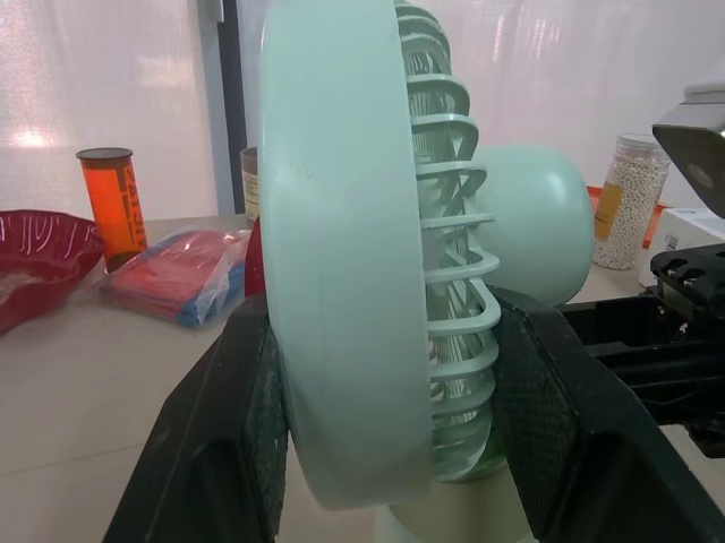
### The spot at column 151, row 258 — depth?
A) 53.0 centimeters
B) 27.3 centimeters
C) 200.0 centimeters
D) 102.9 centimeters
A

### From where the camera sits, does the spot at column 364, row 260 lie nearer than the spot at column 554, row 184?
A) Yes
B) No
A

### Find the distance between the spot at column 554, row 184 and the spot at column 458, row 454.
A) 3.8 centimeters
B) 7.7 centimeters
B

